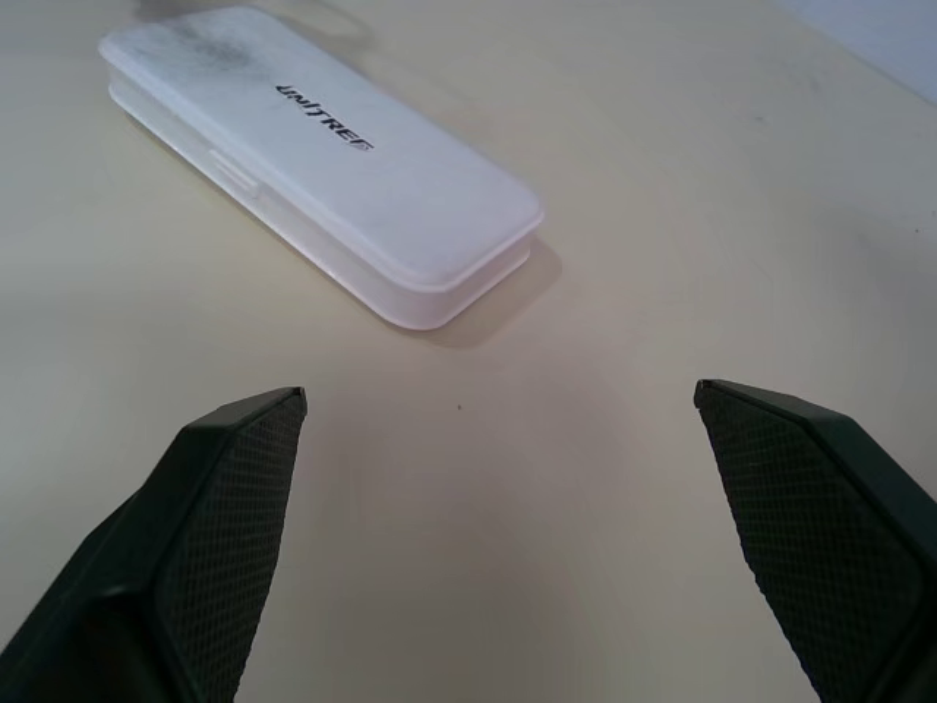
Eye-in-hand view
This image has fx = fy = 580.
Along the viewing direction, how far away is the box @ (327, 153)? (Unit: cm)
The box @ (327, 153) sits about 20.8 cm away.

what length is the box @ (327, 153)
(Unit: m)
Around 0.176 m, longest side.

